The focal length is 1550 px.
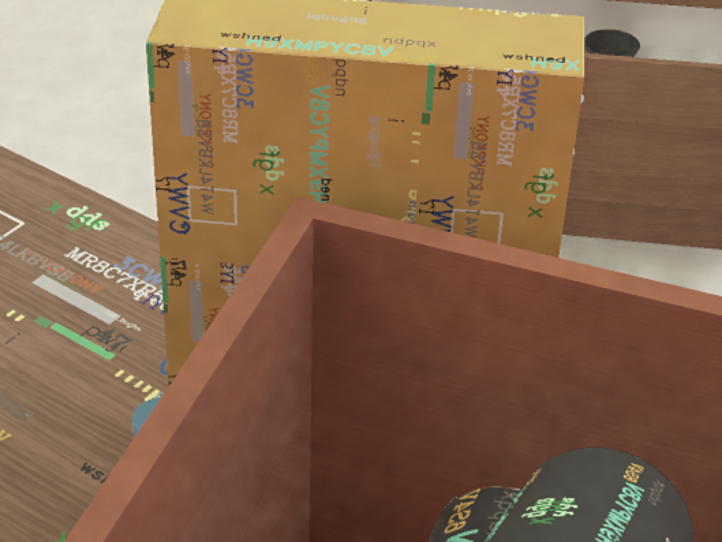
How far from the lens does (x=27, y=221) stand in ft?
3.462

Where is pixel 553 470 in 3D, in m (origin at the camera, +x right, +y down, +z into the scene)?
(0.076, 0.079, 0.617)

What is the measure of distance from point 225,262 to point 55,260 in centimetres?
28.9

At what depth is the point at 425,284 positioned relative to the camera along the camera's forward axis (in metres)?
0.699

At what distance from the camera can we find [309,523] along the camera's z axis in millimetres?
824

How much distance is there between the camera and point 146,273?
101.5 cm

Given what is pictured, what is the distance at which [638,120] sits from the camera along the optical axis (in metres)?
2.156

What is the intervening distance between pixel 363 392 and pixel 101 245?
343mm

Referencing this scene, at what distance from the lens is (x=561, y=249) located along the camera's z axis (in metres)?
2.456

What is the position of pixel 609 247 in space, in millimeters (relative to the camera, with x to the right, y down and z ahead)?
(392, -36, 2462)

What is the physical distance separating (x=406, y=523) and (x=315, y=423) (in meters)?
0.073

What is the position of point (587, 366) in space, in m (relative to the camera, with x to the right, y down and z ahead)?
(0.101, 0.043, 0.695)

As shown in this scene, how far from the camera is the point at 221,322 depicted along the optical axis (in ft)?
2.100

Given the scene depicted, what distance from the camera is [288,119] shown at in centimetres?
71.2

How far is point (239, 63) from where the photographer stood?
696mm
